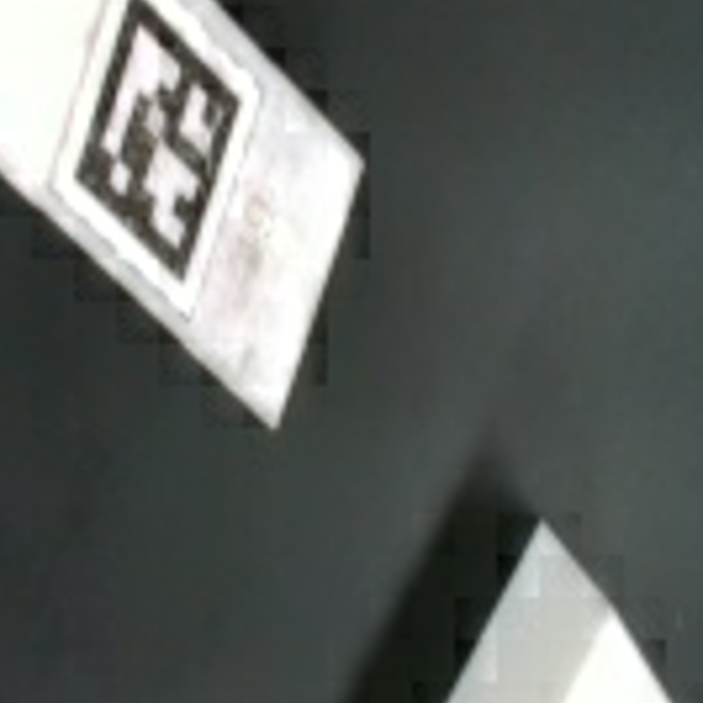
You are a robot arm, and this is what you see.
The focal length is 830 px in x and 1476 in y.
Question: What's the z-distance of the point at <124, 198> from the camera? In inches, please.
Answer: About 5.2 in.

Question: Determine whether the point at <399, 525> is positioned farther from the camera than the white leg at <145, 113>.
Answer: Yes.

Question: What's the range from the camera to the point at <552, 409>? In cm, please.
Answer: About 18.8 cm.

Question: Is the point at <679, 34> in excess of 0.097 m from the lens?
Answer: Yes.

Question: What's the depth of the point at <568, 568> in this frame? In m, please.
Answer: About 0.179 m.

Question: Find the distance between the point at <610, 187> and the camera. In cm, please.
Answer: About 18.6 cm.

